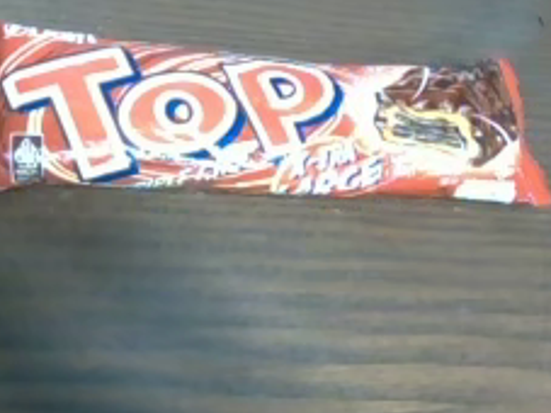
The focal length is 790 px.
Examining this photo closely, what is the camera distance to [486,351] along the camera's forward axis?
8.95 inches

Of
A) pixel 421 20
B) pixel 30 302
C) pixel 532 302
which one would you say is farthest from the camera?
pixel 421 20

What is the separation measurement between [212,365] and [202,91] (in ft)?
0.25

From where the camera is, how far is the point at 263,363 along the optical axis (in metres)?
0.20

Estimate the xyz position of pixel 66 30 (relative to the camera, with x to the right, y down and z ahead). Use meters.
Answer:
(-0.063, -0.053, 0.239)

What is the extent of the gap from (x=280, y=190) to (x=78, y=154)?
58mm

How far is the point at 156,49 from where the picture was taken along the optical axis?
0.23 m

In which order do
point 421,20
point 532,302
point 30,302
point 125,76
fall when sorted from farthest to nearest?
point 421,20, point 532,302, point 125,76, point 30,302

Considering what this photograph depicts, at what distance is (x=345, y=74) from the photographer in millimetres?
245

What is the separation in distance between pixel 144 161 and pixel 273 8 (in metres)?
0.09

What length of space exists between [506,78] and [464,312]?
8.4 centimetres

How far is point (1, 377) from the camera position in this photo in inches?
7.12

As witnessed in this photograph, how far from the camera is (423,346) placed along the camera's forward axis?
0.726 ft

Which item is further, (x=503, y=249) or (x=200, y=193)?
(x=503, y=249)

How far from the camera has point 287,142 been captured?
0.732ft

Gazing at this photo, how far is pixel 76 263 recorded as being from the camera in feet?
0.66

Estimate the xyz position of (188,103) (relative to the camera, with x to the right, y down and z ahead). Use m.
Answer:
(-0.024, -0.028, 0.217)

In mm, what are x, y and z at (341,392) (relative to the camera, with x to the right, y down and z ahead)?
(17, 49, 206)

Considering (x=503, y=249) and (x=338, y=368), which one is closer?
(x=338, y=368)

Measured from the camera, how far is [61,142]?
20.3 cm

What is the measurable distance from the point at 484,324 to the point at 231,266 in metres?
0.08

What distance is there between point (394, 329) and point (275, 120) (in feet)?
0.22

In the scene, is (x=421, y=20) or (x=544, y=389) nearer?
(x=544, y=389)
